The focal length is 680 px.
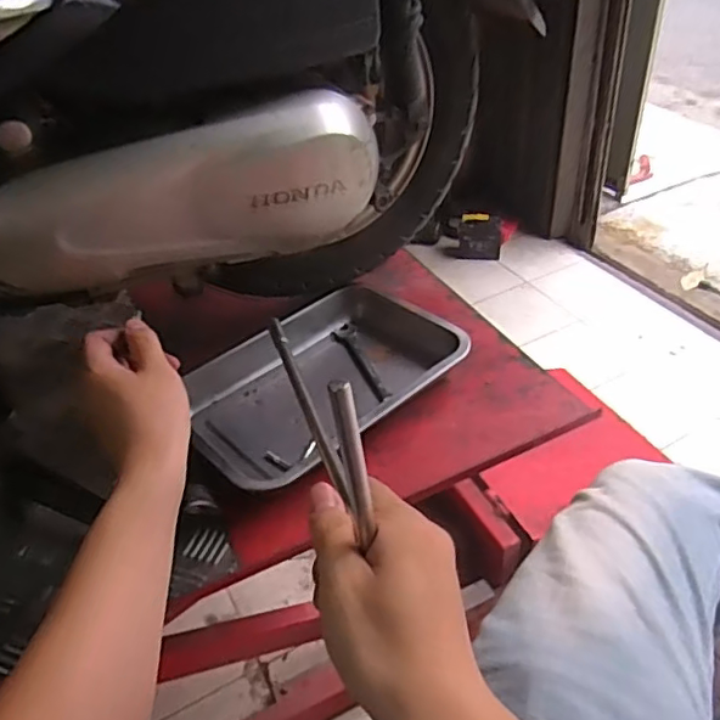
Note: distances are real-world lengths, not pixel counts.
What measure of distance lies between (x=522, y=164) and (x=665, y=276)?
0.52m

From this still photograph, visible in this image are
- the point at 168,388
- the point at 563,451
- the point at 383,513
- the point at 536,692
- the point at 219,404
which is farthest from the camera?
the point at 563,451

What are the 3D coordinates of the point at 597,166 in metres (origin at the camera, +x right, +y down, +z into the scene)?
(0.655, -0.534, 1.865)

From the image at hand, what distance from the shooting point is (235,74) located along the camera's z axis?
56.4cm

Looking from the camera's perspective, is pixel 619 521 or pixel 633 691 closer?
pixel 633 691

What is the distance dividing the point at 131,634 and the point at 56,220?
296mm

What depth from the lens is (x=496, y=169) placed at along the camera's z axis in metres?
2.09

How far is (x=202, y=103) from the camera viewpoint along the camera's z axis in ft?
1.86

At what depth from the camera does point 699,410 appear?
148.1 centimetres

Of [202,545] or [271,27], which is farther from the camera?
[202,545]

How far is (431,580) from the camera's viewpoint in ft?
1.04

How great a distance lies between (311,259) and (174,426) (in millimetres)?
369

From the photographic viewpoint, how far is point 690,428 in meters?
1.47

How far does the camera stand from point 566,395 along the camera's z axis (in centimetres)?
73.4

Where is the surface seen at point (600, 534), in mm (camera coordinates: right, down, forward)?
(211, 154, 596)

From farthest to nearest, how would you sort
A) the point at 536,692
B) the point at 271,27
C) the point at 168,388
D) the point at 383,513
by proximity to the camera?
1. the point at 271,27
2. the point at 168,388
3. the point at 536,692
4. the point at 383,513

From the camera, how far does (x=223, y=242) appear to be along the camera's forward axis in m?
0.57

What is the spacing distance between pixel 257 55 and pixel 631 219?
1.93 m

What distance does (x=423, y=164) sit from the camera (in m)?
0.81

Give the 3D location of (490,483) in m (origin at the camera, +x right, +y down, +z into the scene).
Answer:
(0.211, 0.199, 1.092)

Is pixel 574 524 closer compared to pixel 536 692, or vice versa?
pixel 536 692

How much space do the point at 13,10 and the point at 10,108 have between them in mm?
133

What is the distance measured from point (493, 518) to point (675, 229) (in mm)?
1550
